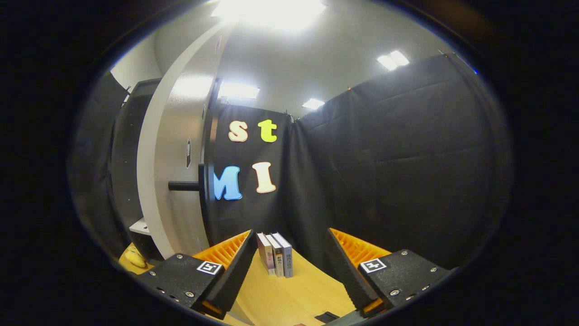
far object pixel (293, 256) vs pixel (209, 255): pixel (293, 256)
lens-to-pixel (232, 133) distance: 959 mm
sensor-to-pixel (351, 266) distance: 66 mm
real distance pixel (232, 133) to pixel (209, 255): 1012 mm
